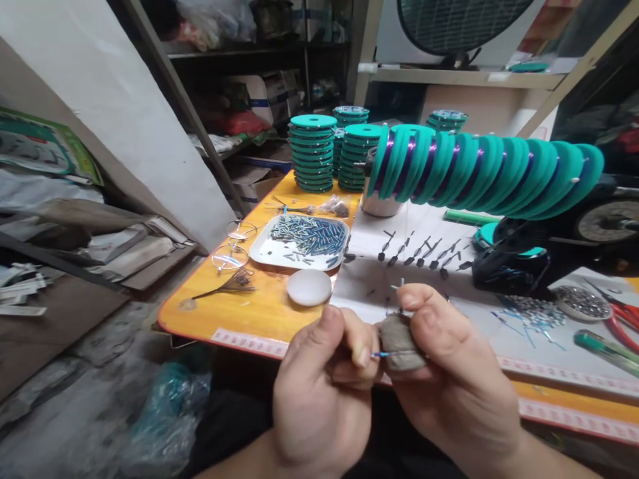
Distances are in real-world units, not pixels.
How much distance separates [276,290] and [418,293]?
196 millimetres

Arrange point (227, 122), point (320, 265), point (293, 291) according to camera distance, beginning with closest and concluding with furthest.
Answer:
point (293, 291), point (320, 265), point (227, 122)

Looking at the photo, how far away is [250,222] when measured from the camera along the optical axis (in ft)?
1.253

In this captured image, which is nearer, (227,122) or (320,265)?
(320,265)

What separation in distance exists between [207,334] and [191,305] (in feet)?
0.176

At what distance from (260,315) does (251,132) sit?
1.147m

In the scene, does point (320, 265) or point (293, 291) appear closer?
point (293, 291)

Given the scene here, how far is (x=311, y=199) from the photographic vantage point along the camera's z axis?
0.440 meters

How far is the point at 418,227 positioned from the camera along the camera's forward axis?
36.1cm

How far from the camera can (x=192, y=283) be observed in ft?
0.955

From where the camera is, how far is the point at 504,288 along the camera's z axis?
26.1cm

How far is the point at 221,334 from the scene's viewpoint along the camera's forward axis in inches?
9.53

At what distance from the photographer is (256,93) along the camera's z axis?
1.053 m

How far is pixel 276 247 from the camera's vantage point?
0.337m

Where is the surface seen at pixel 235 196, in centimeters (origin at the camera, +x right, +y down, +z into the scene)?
(-42.9, -29.4, 110.7)

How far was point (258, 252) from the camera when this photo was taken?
32.9 cm

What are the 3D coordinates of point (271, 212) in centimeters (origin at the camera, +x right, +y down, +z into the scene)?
(-8.9, -6.7, 39.7)

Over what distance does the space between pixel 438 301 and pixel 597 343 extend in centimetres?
23.5

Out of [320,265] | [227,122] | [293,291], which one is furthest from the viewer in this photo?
[227,122]

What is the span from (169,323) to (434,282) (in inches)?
13.01

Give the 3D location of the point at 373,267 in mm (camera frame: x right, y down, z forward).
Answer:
(75, 51, 291)

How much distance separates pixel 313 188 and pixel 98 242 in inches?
31.31
